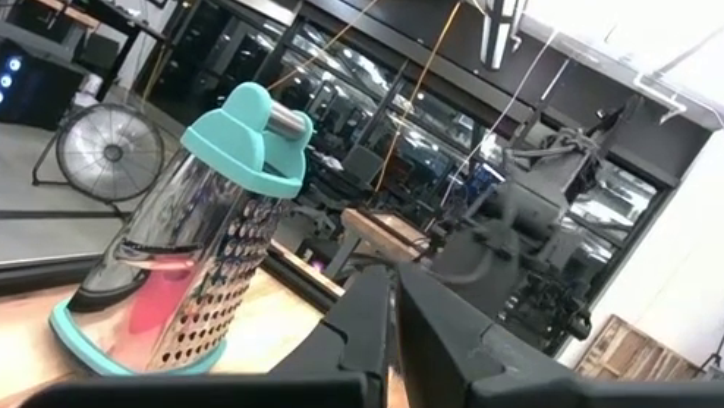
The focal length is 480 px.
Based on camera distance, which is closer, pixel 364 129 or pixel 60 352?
pixel 60 352

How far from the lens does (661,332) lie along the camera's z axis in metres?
4.273

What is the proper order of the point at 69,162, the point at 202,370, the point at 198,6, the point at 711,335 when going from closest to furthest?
the point at 202,370 < the point at 69,162 < the point at 711,335 < the point at 198,6

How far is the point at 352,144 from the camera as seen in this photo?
15.793ft

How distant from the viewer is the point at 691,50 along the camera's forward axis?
379.5cm

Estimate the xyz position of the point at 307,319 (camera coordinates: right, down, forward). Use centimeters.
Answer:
(-8.4, 17.5, 72.2)

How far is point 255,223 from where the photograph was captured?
1.258 feet

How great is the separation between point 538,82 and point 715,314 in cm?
260.8

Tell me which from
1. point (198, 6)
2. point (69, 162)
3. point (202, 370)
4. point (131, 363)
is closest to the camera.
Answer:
point (131, 363)

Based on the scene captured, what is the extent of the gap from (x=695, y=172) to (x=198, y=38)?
4966 millimetres

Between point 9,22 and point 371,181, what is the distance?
123.28 inches

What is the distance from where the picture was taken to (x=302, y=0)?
487.2cm

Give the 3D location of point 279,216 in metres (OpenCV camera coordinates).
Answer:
(-0.074, 0.011, 0.420)

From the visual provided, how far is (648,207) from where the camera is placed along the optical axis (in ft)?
14.362

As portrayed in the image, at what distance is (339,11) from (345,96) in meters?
0.880

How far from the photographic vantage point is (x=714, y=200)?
426.0cm

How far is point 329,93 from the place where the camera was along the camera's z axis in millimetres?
4848

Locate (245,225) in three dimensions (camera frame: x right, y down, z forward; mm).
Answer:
(-92, 17, 374)

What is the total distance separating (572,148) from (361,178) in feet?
13.935

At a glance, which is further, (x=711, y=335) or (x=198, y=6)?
(x=198, y=6)

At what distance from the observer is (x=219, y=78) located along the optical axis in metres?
4.895

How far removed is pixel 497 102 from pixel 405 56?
1.020m

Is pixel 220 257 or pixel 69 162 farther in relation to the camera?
pixel 69 162
